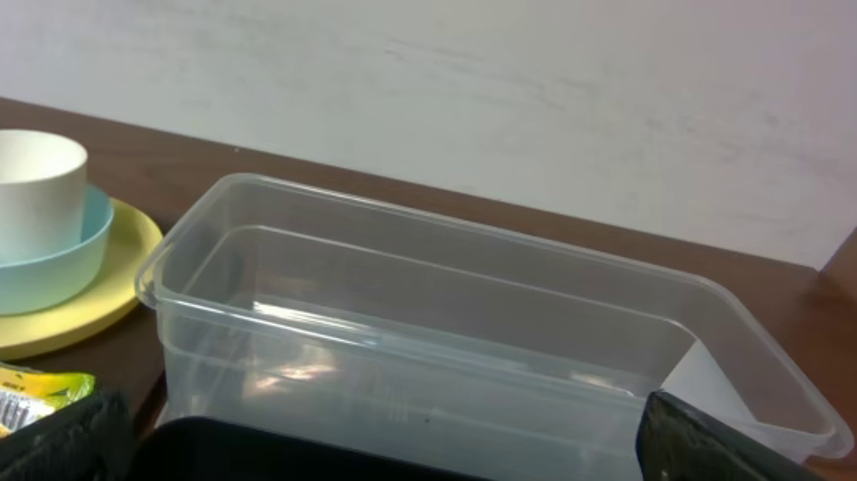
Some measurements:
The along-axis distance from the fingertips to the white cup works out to 0.197 m.
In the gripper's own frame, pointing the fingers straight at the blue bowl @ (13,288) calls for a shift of 0.212 m to the left and 0.073 m down.
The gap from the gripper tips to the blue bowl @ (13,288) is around 0.290 m.
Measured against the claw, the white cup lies left.
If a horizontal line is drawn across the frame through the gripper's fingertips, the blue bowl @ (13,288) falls above it.
